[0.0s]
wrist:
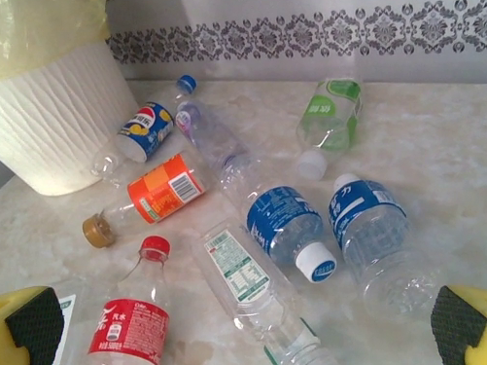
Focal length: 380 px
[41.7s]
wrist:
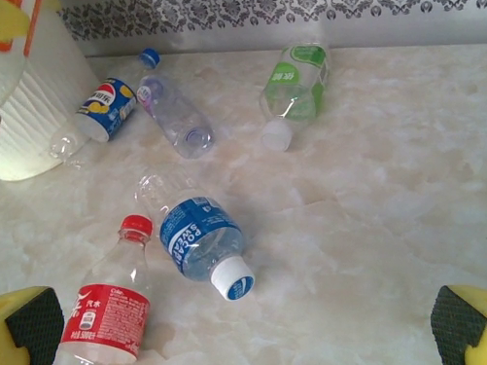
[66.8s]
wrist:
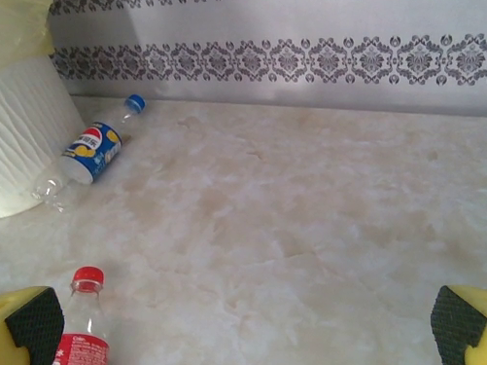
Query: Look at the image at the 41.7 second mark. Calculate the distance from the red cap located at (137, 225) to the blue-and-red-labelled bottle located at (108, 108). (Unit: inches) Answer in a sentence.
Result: The segment joining the red cap located at (137, 225) and the blue-and-red-labelled bottle located at (108, 108) has a length of 9.0in.
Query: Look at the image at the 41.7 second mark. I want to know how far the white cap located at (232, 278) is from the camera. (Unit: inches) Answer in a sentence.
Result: In camera coordinates, the white cap located at (232, 278) has a depth of 11.7in.
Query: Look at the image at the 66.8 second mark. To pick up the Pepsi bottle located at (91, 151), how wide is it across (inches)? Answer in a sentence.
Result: Edge to edge, the Pepsi bottle located at (91, 151) spans 2.2in.
